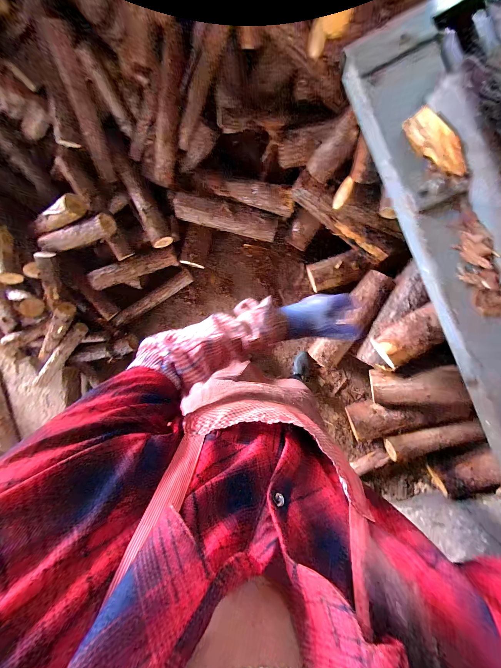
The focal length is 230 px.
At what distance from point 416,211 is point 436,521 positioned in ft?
4.72

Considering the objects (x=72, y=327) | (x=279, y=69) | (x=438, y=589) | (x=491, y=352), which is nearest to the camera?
(x=438, y=589)

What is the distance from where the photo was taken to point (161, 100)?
100.5 cm

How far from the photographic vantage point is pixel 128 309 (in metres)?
1.47

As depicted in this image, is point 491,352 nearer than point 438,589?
No

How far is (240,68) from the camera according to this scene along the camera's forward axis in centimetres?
91.6

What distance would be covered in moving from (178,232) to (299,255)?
0.69 meters

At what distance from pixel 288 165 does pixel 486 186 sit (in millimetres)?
845

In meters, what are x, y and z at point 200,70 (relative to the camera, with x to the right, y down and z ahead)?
(-0.197, -1.042, 0.927)

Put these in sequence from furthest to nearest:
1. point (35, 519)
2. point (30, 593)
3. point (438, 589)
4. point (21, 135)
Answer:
1. point (21, 135)
2. point (438, 589)
3. point (35, 519)
4. point (30, 593)

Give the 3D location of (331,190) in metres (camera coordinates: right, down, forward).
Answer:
(0.331, -0.589, 0.965)

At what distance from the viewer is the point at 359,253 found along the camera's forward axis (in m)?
1.08

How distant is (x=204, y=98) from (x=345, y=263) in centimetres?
93.3

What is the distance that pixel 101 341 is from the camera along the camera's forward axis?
147.3 cm

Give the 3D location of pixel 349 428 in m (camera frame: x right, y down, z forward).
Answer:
(0.551, 0.526, 1.311)

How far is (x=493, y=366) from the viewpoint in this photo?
0.41m

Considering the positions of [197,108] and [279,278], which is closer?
[197,108]

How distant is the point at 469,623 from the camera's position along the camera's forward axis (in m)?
0.15

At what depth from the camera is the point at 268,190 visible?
43.78 inches

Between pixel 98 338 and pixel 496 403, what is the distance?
175.1 cm

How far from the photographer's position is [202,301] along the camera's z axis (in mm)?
1503

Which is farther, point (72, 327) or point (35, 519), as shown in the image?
point (72, 327)

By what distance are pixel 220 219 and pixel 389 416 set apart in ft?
4.24
